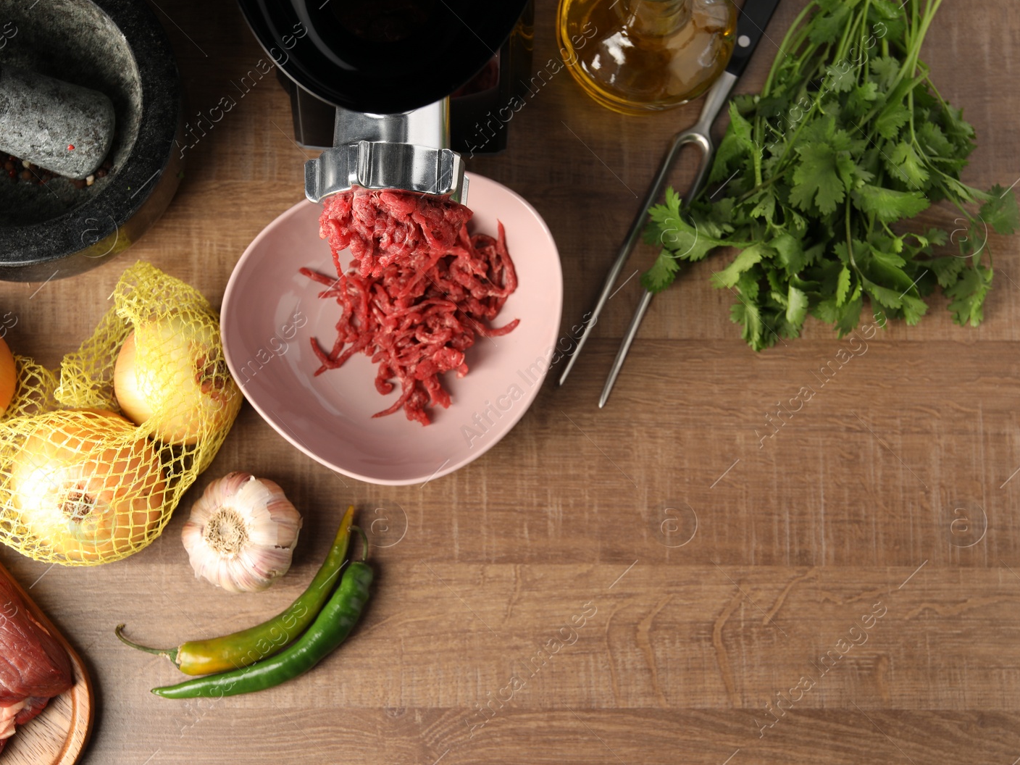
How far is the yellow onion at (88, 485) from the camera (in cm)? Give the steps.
Endpoints: (11, 483), (165, 483)
Real size ≈ 7.3 cm
Size in the image = 165 - 11 = 154 px
Focal length ≈ 1830 px
Depth = focal length · real size / size in the image = 1830 · 7.3 / 154 = 86.7 cm
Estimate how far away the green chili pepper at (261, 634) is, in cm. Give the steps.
Endpoints: (115, 633), (355, 509)
Real size ≈ 13.2 cm
Size in the image = √((355 - 115)² + (633 - 509)²) = 270 px
Depth = focal length · real size / size in the image = 1830 · 13.2 / 270 = 89.5 cm
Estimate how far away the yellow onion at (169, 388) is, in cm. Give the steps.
Endpoints: (114, 391), (240, 391)
Real size ≈ 6.0 cm
Size in the image = 240 - 114 = 126 px
Depth = focal length · real size / size in the image = 1830 · 6.0 / 126 = 87.1 cm
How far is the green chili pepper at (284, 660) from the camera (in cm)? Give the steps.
Endpoints: (166, 697), (371, 566)
Real size ≈ 11.9 cm
Size in the image = √((371 - 166)² + (697 - 566)²) = 243 px
Depth = focal length · real size / size in the image = 1830 · 11.9 / 243 = 89.6 cm
